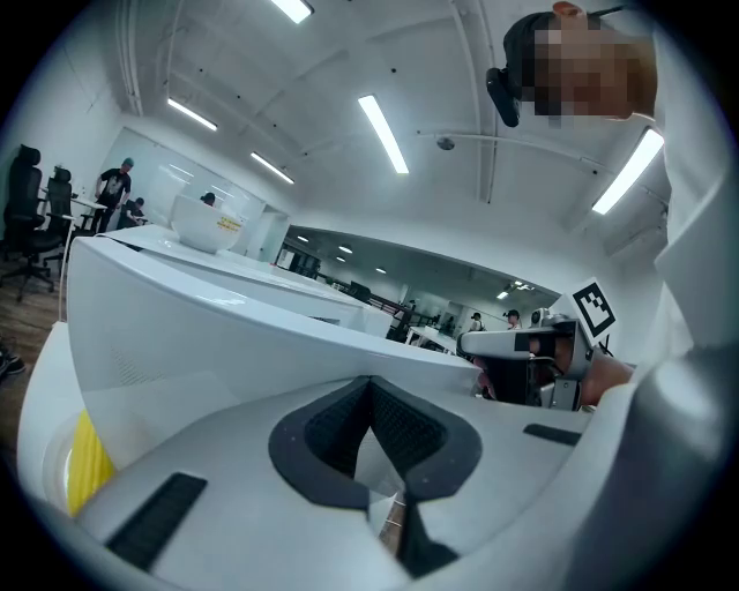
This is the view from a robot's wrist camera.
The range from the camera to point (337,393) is 0.09 m.
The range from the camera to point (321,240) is 5.49 m.
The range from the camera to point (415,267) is 4.73 m.
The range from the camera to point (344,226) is 4.15 m.
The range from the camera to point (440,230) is 3.08 m.
